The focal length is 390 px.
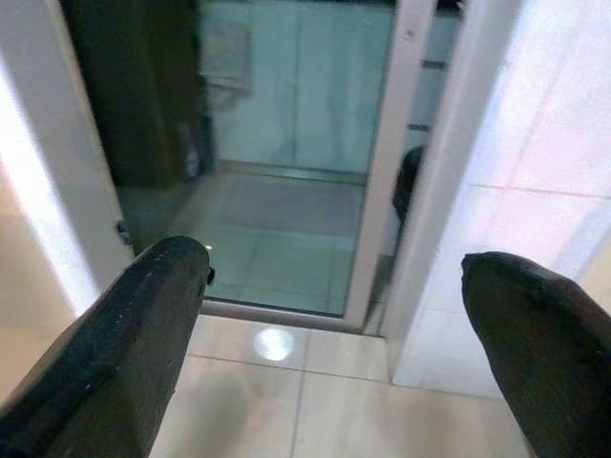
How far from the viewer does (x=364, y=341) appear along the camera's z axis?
3.321 ft

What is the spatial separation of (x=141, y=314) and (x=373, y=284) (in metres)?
0.98

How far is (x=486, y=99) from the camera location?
525 millimetres

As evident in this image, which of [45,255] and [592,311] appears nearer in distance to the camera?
[592,311]

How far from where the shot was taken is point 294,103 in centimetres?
81.6

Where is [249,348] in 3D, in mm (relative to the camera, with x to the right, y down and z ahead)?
(-141, 313, 975)

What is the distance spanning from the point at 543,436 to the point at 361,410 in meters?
0.88

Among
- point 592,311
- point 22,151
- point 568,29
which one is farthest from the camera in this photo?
point 22,151

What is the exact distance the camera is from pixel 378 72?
2.260 feet

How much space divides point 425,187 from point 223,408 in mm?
639

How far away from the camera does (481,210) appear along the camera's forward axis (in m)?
0.61

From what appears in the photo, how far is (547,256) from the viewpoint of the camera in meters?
0.61

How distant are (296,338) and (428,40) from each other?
0.74 meters

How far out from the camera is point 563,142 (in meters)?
0.51

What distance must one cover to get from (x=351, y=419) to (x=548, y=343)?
2.892 ft

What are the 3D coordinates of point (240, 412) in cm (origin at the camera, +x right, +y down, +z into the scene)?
(-14.5, 41.6, 85.2)

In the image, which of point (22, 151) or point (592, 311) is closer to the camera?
point (592, 311)

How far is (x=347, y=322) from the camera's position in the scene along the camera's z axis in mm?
1055

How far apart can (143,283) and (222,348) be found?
0.96 m

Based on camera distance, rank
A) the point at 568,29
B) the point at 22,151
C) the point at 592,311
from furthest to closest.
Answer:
the point at 22,151 > the point at 568,29 > the point at 592,311

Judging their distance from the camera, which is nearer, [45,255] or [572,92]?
[572,92]

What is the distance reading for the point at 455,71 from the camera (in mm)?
599

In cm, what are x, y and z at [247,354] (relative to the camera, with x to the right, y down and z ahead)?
(-14.4, 32.4, 96.3)
